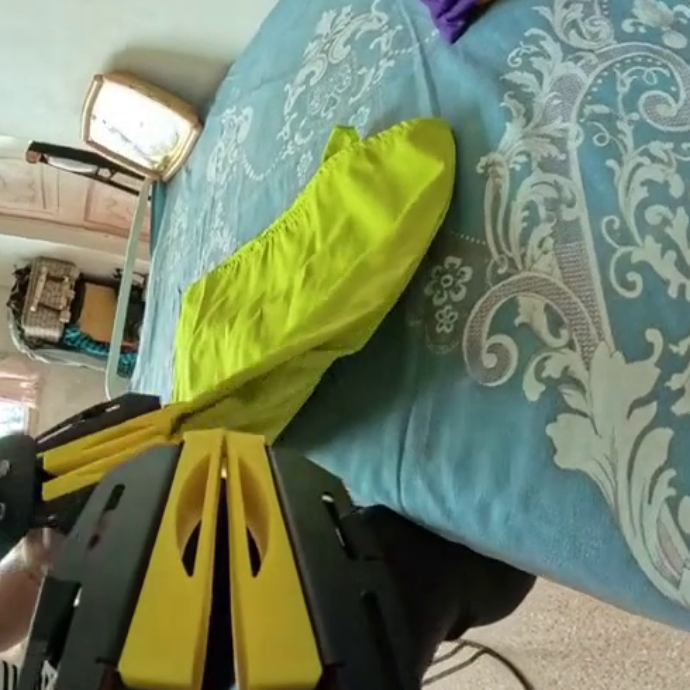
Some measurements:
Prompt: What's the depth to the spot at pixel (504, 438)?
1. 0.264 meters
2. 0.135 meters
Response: 1

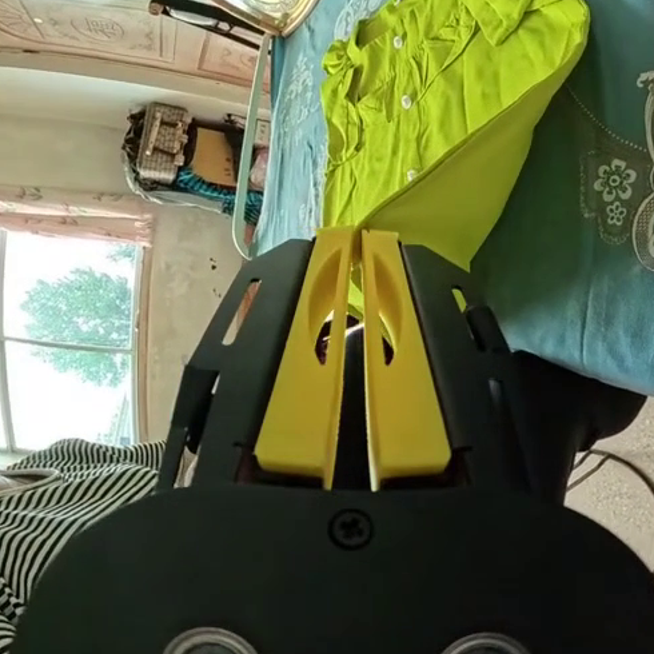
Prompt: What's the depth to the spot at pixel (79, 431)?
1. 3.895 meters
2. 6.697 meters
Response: 1

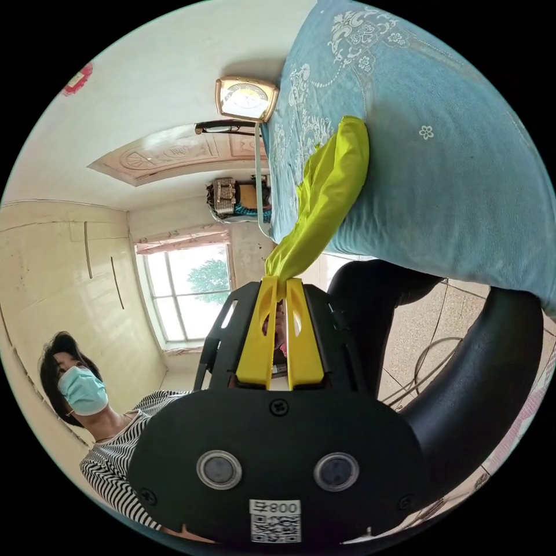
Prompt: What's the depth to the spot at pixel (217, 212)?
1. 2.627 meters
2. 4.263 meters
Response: 1

